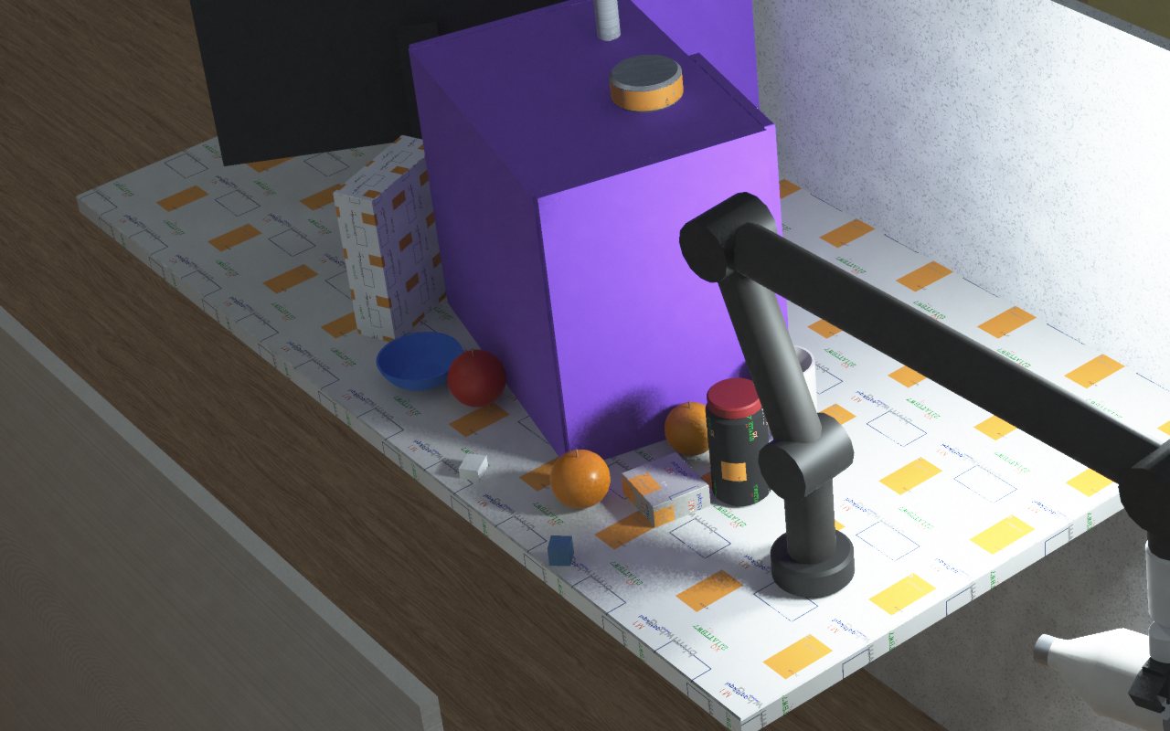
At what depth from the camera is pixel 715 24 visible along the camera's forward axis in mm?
3369

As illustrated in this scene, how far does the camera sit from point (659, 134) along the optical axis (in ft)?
9.621

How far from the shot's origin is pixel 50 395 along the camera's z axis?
2.913 m

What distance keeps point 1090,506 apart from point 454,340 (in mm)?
833

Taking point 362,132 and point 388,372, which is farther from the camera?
point 362,132

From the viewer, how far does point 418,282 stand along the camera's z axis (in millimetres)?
3329

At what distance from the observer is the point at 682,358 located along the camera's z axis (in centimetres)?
303.4

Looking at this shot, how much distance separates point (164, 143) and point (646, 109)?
276.4cm

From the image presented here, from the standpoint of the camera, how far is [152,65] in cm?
585.8

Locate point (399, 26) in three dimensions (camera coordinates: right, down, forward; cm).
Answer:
(-24.7, -45.2, 343.7)

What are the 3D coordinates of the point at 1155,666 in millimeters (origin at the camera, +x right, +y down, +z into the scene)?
(534, 282, 2405)

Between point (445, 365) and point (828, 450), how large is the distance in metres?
0.680

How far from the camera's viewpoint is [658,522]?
115.96 inches

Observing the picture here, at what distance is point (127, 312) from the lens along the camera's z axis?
499.9 centimetres

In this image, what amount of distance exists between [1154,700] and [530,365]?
0.961m

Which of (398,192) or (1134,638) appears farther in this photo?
(398,192)

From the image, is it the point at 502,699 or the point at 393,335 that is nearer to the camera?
the point at 393,335
